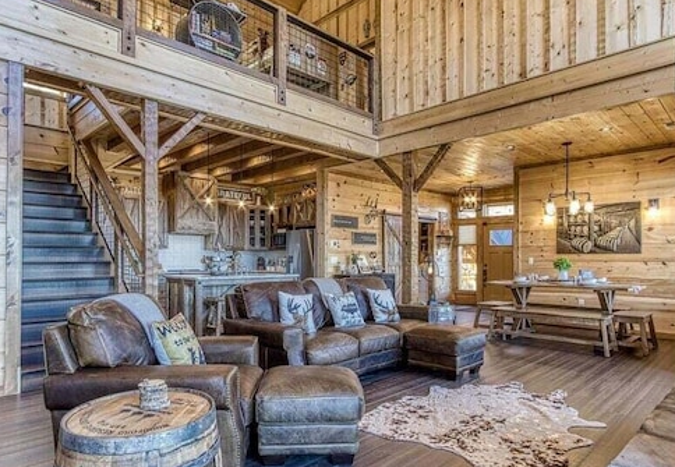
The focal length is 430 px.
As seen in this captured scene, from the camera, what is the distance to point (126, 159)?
7274mm

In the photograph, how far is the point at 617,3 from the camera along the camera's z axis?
490 cm

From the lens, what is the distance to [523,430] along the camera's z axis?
3.17 m

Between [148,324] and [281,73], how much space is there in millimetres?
4050

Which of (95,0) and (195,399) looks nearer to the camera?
(195,399)

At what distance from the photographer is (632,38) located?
480cm

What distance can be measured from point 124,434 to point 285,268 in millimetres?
7858

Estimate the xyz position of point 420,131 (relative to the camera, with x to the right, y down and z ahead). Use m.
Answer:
(1.22, -1.51, 6.64)

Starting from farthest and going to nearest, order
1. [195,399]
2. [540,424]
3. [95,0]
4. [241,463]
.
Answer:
[95,0], [540,424], [241,463], [195,399]

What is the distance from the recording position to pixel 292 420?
2469mm

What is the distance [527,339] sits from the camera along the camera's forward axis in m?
6.73

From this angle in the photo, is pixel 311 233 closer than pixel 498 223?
Yes

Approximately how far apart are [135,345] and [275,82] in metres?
4.14

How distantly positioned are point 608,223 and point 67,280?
330 inches

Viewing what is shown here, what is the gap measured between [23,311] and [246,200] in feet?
17.5

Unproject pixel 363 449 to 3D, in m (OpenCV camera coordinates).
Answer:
(0.16, 1.41, 2.77)

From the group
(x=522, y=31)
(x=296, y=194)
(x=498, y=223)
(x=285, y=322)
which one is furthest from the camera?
(x=498, y=223)

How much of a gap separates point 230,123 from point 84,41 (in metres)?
1.74

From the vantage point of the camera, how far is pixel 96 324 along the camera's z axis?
7.69 feet

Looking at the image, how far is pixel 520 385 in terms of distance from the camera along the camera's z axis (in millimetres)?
4316

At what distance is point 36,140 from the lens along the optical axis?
681 centimetres

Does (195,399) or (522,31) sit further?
(522,31)

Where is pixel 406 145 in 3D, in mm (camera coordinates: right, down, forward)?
(1042, -1341, 6796)
